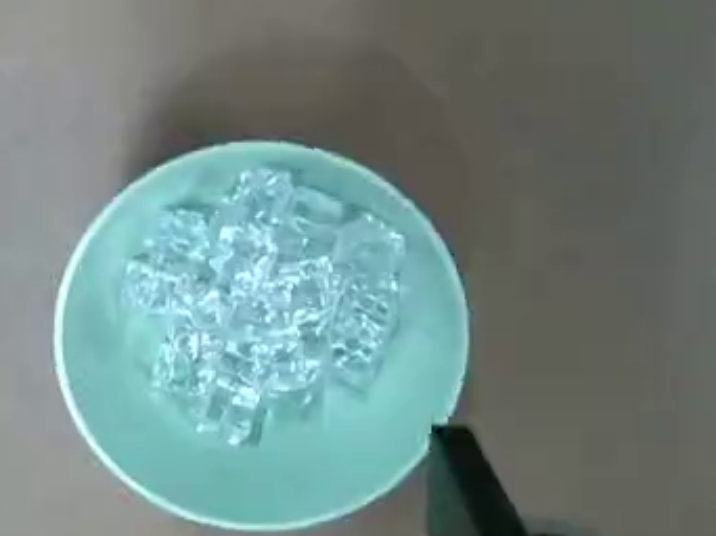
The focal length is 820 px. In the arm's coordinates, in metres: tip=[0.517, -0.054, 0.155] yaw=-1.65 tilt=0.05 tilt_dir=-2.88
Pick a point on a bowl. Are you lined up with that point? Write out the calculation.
Bowl: at (70, 394)
Spot straight below the gripper: (227, 254)
Offset right in the image ≈ -0.052 m
Offset up in the image ≈ -0.040 m
Image right, in the arm's axes = (cos(yaw), sin(yaw)) = (cos(-1.65), sin(-1.65)) = (-0.079, -0.997)
Image up, in the arm's axes = (-sin(yaw), cos(yaw)) = (0.997, -0.079)
Move = offset right · image right + offset up · image up = -0.052 · (-0.079, -0.997) + (-0.040) · (0.997, -0.079) = (-0.036, 0.055) m
New position = tip + move = (0.517, -0.054) + (-0.036, 0.055) = (0.481, 0.001) m
Length of the move = √((-0.036)² + 0.055²) = 0.066 m
Lined up (within 0.02 m)? 0.066 ≥ 0.02, so no
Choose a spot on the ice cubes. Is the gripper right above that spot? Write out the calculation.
Ice cubes: at (262, 294)
Spot straight below the gripper: (227, 254)
Offset right in the image ≈ 0.012 m
Offset up in the image ≈ -0.015 m
Image right, in the arm's axes = (cos(yaw), sin(yaw)) = (cos(-1.65), sin(-1.65)) = (-0.079, -0.997)
Image up, in the arm's axes = (-sin(yaw), cos(yaw)) = (0.997, -0.079)
Move = offset right · image right + offset up · image up = 0.012 · (-0.079, -0.997) + (-0.015) · (0.997, -0.079) = (-0.016, -0.011) m
New position = tip + move = (0.517, -0.054) + (-0.016, -0.011) = (0.501, -0.065) m
Length of the move = √((-0.016)² + (-0.011)²) = 0.019 m
Lined up (within 0.02 m)? 0.019 < 0.02, so yes
